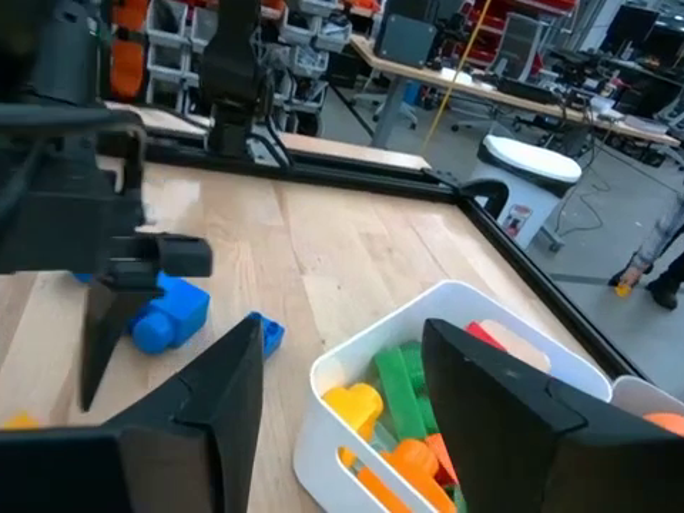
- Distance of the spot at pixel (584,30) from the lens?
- 15.8 ft
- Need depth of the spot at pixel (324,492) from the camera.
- 0.9 ft
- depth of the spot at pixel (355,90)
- 13.0 ft
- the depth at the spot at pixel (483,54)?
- 12.4 ft
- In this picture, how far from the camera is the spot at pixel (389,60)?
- 7.1 ft
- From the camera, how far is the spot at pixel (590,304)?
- 8.1 ft
